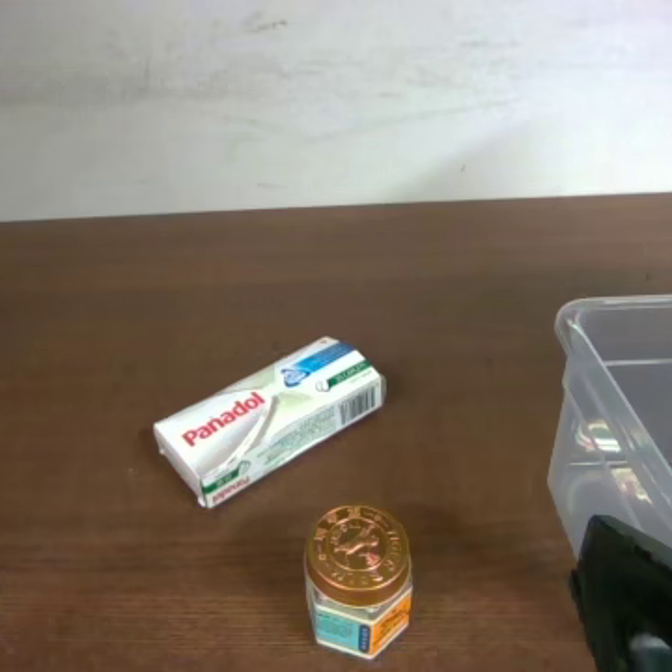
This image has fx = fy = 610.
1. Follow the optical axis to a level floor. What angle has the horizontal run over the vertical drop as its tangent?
55°
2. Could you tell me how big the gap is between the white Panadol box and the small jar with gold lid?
8 cm
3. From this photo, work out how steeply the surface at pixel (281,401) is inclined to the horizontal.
16°
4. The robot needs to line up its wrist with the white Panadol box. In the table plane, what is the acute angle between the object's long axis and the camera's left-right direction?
40°
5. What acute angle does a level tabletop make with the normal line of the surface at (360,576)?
70°
